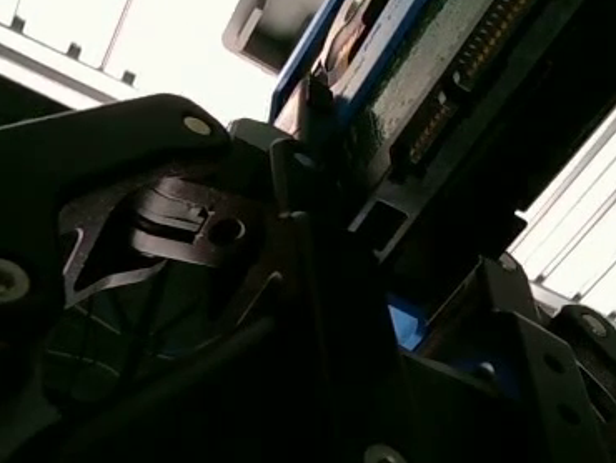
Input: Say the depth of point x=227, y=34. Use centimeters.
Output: 43.1 centimeters
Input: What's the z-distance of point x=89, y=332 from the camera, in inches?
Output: 65.6 inches
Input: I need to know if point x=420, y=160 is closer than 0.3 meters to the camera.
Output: yep
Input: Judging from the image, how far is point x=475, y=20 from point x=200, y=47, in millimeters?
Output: 357 millimeters
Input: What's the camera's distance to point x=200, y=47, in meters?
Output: 0.443 meters
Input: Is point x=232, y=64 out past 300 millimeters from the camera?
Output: yep
